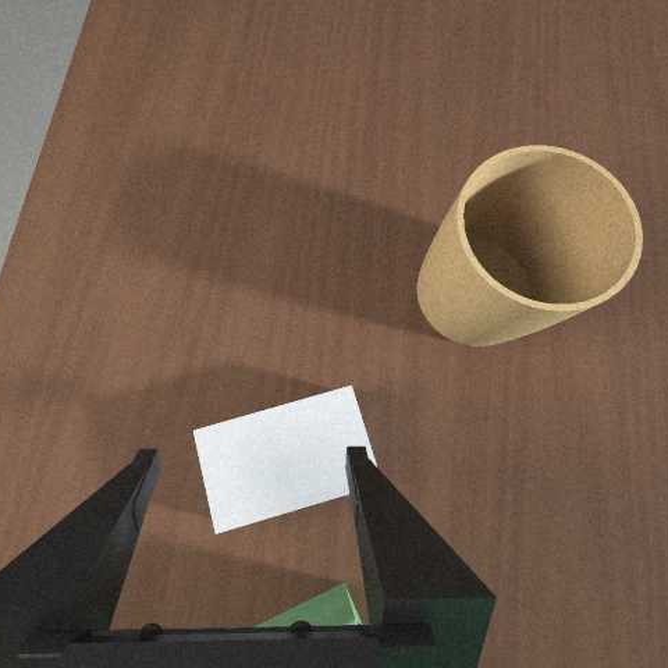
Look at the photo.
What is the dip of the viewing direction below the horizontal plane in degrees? 75
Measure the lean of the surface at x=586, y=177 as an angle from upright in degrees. 0
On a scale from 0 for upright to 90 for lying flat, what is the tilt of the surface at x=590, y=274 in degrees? 1
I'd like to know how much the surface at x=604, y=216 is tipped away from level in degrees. 90
